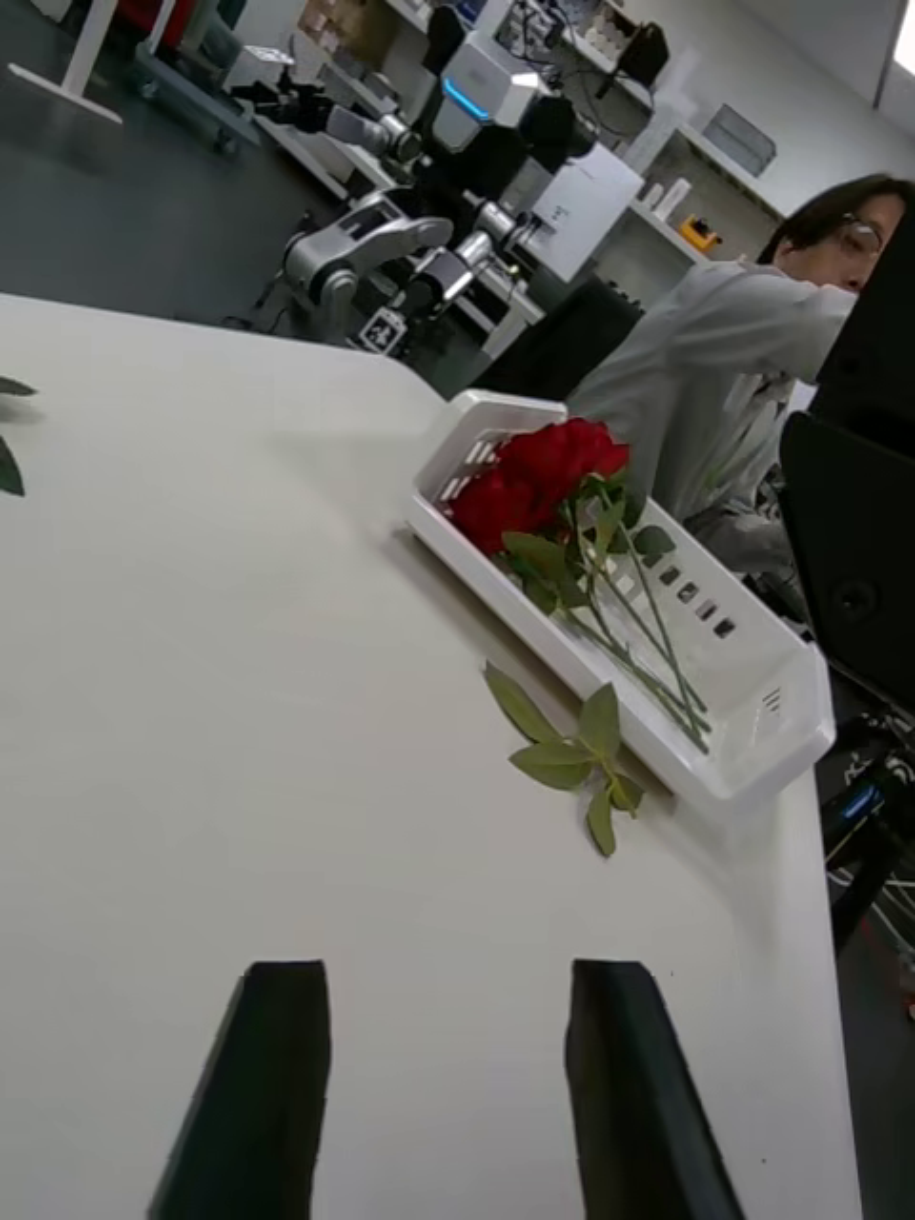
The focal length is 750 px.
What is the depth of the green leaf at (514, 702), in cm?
51.1
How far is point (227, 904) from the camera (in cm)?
27.4
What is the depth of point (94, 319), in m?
0.535
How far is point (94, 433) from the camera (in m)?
0.434
